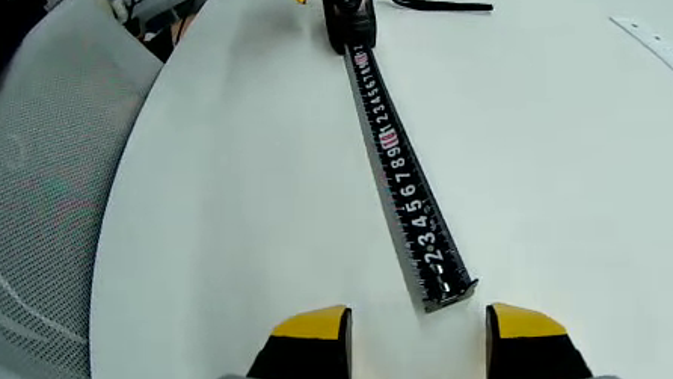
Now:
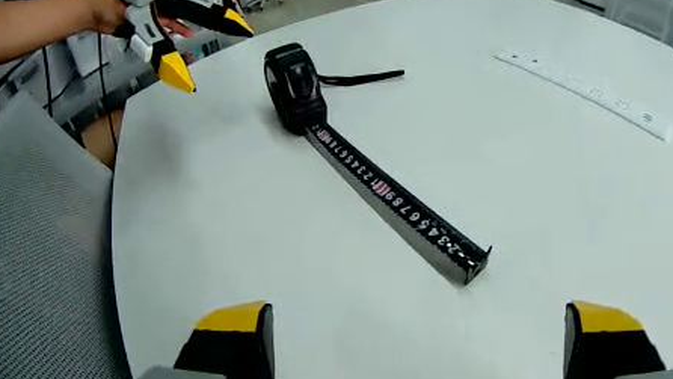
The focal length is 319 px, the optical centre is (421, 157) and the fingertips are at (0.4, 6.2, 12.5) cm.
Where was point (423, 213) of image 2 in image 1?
[419, 189]
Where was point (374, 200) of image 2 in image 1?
[374, 152]
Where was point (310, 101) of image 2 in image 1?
[355, 17]
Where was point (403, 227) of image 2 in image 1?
[388, 199]
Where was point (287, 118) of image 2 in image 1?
[331, 33]
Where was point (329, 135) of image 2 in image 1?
[367, 59]
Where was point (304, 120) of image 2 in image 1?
[348, 37]
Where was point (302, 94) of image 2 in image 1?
[345, 6]
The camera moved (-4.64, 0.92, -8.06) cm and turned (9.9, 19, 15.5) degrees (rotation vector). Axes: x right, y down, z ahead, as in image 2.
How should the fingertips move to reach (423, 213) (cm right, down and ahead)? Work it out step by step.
Same point in image 1: (419, 189)
Lens distortion: small
Corrected for the turn = (419, 189) rotated by (-9.9, -19, -15.5) degrees = (326, 264)
Shift in x = 326 - 423 = -97 px
Pixels from centre = 326 - 421 = -95 px
Depth = (focal length × move right - pixels from centre × move ahead) / shift = (319 × (-4.64) - (-95) × (-8.06)) / (-97) = (-1480.16 - 765.7) / (-97) = -2245.86 / (-97) = 23.2 cm
Right of the camera = (x - centre x) × depth / focal length = (423 - 421) × 23.2 / 319 = 0.1 cm
Down from the camera = (y - centre y) × depth / focal length = (213 - 157) × 23.2 / 319 = 4.1 cm
From the fingertips = (right, down, depth) - fingertips = (0.1, 4.1, 23.2) - (0.4, 6.2, 12.5) = (-0.3, -2.1, 10.7) cm
Between the fingers? no
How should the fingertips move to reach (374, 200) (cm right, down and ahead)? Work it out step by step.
Same point in image 1: (374, 152)
Lens distortion: small
Corrected for the turn = (374, 152) rotated by (-9.9, -19, -15.5) degrees = (264, 240)
Shift in x = 264 - 374 = -110 px
Pixels from centre = 264 - 421 = -157 px
Depth = (focal length × move right - pixels from centre × move ahead) / shift = (319 × (-4.64) - (-157) × (-8.06)) / (-110) = (-1480.16 - 1265.42) / (-110) = -2745.58 / (-110) = 25.0 cm
Right of the camera = (x - centre x) × depth / focal length = (374 - 421) × 25.0 / 319 = -3.7 cm
Down from the camera = (y - centre y) × depth / focal length = (200 - 157) × 25.0 / 319 = 3.4 cm
From the fingertips = (right, down, depth) - fingertips = (-3.7, 3.4, 25.0) - (0.4, 6.2, 12.5) = (-4.1, -2.8, 12.5) cm
Between the fingers? no
